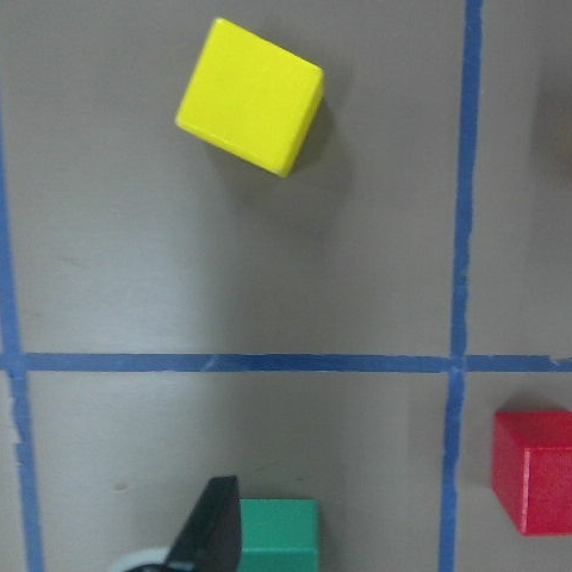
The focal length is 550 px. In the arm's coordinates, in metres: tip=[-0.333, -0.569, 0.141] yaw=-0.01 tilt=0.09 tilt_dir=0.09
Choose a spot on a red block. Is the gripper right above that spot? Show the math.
Red block: at (541, 447)
Spot straight below the gripper: (361, 363)
Gap right in the image ≈ 0.086 m
Gap up in the image ≈ -0.036 m
Image right, in the arm's axes = (cos(yaw), sin(yaw)) = (cos(-0.01), sin(-0.01)) = (1.000, -0.010)
Image up, in the arm's axes = (-sin(yaw), cos(yaw)) = (0.010, 1.000)
Move = gap right × image right + gap up × image up = 0.086 × (1.000, -0.010) + (-0.036) × (0.010, 1.000) = (0.086, -0.037) m
New position = tip + move = (-0.333, -0.569) + (0.086, -0.037) = (-0.247, -0.606) m
Length of the move = √(0.086² + (-0.037)²) = 0.094 m
Lined up (within 0.02 m)? 0.094 ≥ 0.02, so no
